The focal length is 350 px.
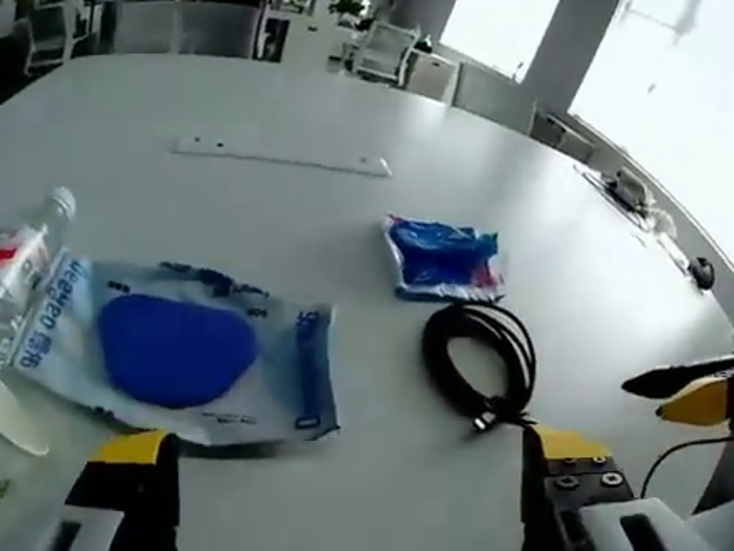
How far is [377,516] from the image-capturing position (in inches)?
6.60

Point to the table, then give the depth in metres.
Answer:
(307, 101), 0.620 metres

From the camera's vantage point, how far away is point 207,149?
0.383 meters

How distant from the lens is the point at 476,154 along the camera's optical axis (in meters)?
0.710

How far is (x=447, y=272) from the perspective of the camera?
343 millimetres

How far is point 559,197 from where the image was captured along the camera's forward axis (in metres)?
0.733

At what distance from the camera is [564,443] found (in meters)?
0.086

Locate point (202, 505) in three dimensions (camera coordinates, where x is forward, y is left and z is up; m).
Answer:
(0.141, 0.084, -0.120)

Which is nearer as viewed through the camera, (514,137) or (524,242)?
(524,242)

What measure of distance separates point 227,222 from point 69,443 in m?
0.228

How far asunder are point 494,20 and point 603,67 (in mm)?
1534

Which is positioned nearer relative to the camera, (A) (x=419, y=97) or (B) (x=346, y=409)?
(B) (x=346, y=409)

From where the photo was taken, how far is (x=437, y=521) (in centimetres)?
17.3

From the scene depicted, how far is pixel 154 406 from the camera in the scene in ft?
0.537

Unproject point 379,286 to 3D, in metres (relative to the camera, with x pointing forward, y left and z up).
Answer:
(0.307, -0.011, -0.009)

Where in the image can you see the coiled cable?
(481,358)

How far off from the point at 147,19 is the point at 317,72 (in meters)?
0.553

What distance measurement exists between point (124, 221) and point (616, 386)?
541 millimetres

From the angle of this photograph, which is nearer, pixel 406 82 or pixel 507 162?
pixel 507 162
